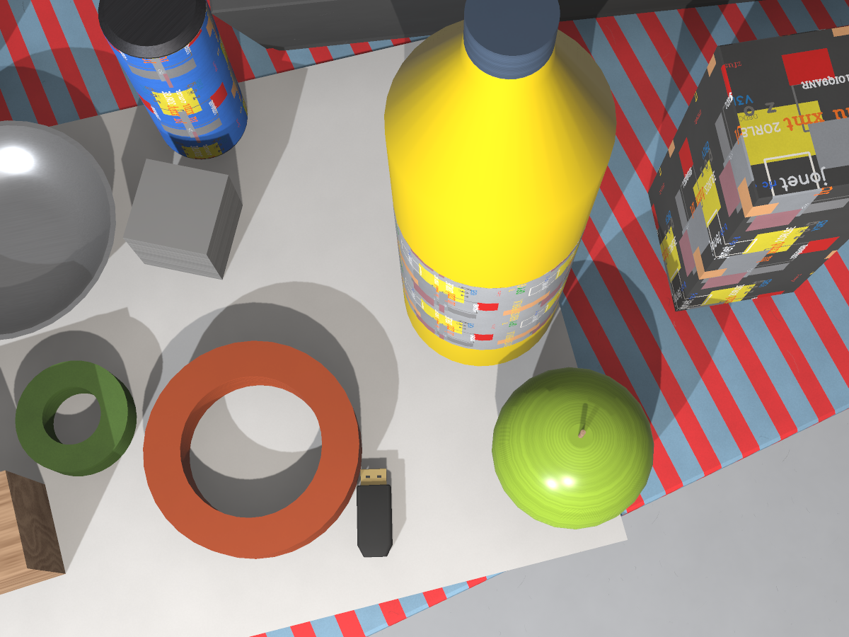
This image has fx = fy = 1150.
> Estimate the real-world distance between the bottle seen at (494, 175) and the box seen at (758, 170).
143 mm.
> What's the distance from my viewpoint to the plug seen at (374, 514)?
620 mm.
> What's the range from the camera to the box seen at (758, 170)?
489 mm.
